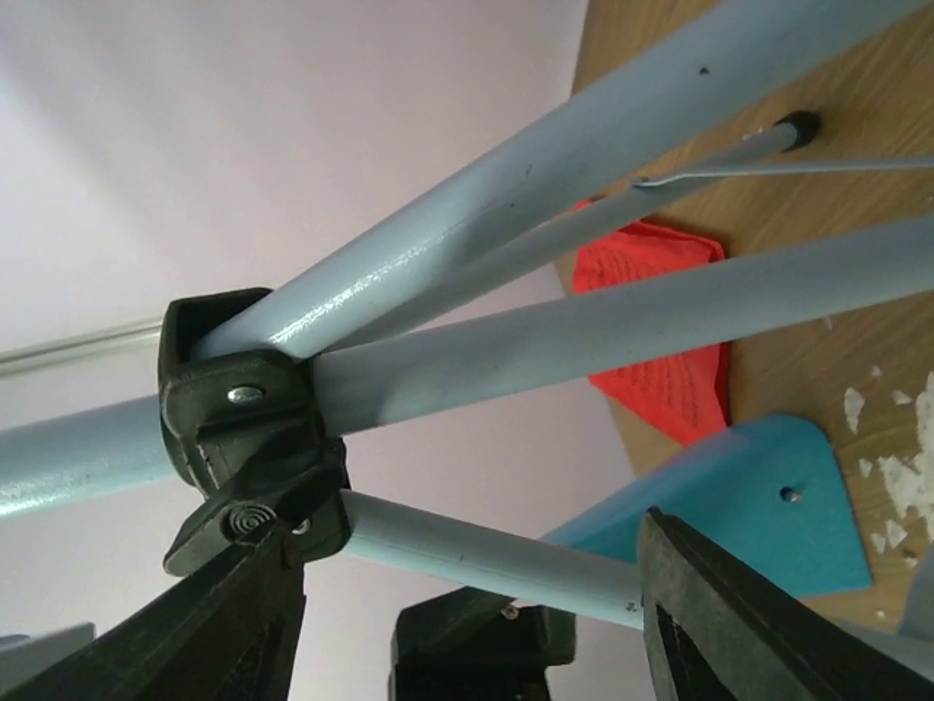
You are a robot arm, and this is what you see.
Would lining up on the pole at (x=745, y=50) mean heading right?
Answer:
Yes.
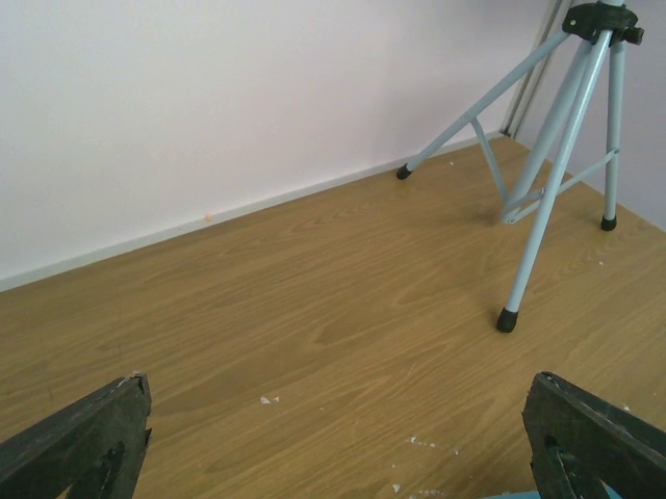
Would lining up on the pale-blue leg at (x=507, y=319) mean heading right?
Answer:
Yes.
